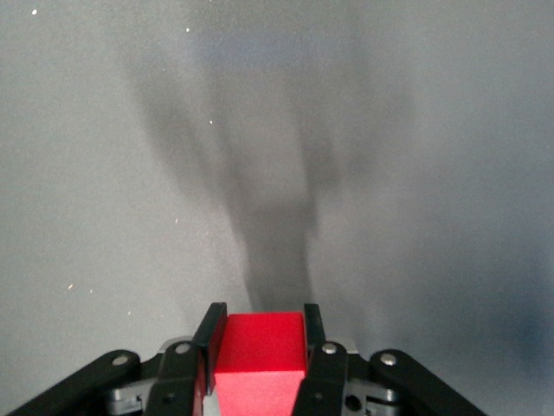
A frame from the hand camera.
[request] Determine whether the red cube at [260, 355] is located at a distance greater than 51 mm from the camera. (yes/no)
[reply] yes
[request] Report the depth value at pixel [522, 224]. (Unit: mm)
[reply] The z-distance from the camera to pixel [522, 224] is 210 mm.
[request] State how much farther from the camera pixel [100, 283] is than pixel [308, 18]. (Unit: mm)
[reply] Relative to the camera, pixel [100, 283] is deeper than pixel [308, 18] by 34 mm.
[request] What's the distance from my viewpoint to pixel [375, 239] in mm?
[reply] From where the picture was taken, pixel [375, 239] is about 205 mm away.
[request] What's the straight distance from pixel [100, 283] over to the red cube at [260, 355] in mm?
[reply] A straight line from pixel [100, 283] to the red cube at [260, 355] would be 126 mm long.
